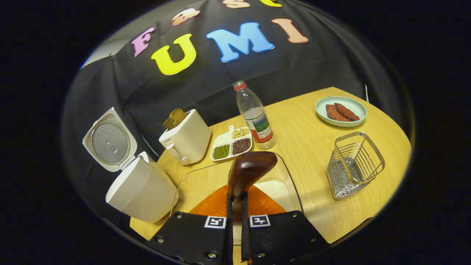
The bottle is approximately 5.6 centimetres in width.
